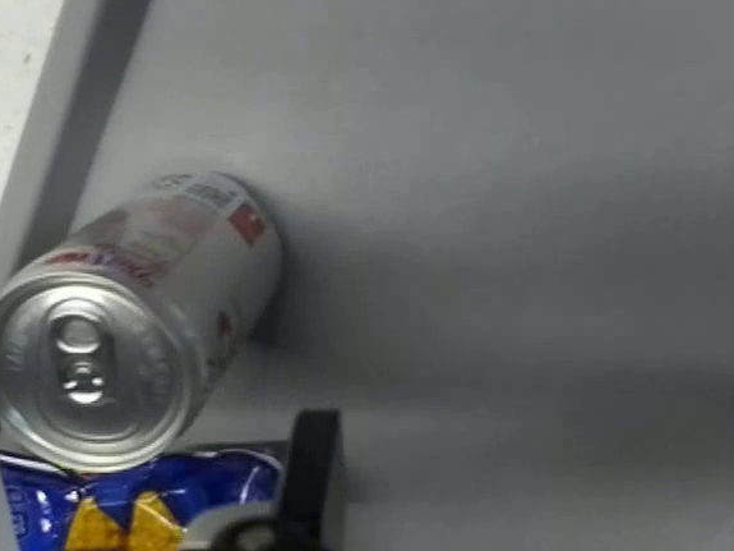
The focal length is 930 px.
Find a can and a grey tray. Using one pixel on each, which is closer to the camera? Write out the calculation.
Can: pixel (118, 322), depth ≈ 22.4 cm
Grey tray: pixel (661, 137), depth ≈ 30.2 cm
Comparison: 22.4 < 30.2
Closer to the camera: can
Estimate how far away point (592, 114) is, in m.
0.30
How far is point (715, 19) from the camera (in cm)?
28.7
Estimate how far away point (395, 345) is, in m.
0.34
